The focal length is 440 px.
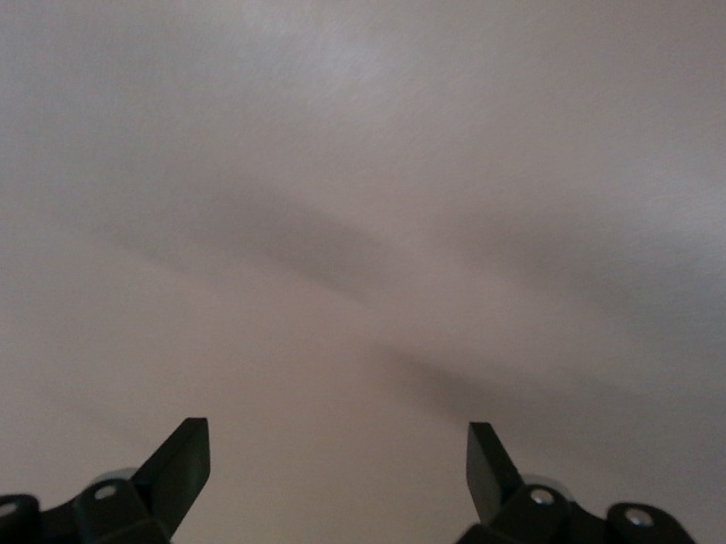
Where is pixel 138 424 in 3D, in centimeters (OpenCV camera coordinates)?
(-17.7, 11.5, 33.9)

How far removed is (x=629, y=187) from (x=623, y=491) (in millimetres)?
184

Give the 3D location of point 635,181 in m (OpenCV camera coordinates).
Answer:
(0.137, -0.048, 0.222)

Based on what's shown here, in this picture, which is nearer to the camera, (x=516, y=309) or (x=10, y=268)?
(x=516, y=309)

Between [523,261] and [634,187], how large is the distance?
0.066m

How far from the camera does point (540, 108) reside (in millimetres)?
223

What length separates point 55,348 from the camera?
0.338 metres

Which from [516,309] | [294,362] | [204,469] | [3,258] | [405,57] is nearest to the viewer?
[204,469]

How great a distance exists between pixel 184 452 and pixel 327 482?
0.681 feet

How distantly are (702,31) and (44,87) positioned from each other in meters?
0.371

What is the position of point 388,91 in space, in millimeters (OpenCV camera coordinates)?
(12, -100, 237)

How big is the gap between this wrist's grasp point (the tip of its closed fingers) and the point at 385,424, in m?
0.133

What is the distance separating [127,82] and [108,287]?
0.140 m

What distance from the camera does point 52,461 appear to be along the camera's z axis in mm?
371

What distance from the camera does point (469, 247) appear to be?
24.8cm

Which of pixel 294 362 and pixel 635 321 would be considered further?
pixel 294 362

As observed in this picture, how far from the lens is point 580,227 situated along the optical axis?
9.19 inches

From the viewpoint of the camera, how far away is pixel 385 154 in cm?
24.6

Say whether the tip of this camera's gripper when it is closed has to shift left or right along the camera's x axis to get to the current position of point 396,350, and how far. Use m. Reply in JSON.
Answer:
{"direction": "right", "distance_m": 0.029}

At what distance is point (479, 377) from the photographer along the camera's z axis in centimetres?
26.7

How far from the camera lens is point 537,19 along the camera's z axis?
0.213 m

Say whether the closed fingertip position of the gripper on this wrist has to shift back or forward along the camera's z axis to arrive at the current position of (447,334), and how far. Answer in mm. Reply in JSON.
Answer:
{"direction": "forward", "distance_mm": 100}

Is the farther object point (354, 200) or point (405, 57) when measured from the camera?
point (354, 200)

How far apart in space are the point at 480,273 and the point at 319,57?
15.0cm

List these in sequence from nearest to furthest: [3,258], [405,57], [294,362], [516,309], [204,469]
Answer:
[204,469] → [405,57] → [516,309] → [294,362] → [3,258]

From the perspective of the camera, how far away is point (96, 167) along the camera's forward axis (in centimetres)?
28.9

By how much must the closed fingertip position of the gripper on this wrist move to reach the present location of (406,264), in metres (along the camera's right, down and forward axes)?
(0.034, -0.069, 0.094)
